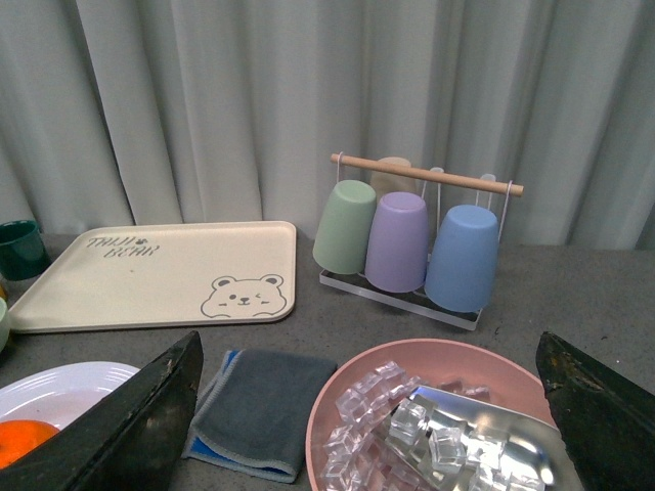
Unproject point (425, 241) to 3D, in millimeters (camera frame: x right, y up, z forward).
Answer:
(114, 10, 476)

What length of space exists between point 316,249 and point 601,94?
0.468 metres

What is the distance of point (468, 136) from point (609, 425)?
0.647 meters

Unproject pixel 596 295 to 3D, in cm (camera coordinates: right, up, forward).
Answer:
(38.6, -6.4, 58.1)

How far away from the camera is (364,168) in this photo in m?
0.565

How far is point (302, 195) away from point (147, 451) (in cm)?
64.0

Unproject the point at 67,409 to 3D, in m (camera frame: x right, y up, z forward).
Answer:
(-0.260, -0.159, 0.402)

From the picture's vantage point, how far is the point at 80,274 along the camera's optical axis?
626 millimetres

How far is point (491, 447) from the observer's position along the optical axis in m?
0.286

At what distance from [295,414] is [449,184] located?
0.325 metres

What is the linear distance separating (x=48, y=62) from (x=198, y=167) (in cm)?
24.5

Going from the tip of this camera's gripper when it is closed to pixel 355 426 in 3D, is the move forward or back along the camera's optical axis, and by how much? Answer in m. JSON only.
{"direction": "forward", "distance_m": 0.222}

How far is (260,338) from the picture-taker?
0.508 meters

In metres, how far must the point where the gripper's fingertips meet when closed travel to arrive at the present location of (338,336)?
0.418

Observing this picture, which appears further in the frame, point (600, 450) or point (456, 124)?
point (456, 124)

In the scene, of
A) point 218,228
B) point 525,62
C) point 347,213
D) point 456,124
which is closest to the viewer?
point 347,213

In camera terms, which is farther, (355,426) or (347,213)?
(347,213)

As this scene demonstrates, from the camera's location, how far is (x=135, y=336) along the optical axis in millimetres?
514

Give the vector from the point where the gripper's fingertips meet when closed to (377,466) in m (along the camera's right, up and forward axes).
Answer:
(0.031, -0.147, 0.217)

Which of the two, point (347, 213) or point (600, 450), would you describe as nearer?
point (600, 450)

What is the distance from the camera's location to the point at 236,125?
2.081ft

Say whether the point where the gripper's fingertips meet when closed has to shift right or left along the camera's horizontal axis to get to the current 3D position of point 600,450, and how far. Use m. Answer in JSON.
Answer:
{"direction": "right", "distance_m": 0.046}

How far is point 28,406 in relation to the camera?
396 millimetres

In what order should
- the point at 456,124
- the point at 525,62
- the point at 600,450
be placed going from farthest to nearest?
1. the point at 456,124
2. the point at 525,62
3. the point at 600,450

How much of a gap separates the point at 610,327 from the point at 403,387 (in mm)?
348

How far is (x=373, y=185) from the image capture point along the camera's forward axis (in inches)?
22.97

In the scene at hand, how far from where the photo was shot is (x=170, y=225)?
73.9 cm
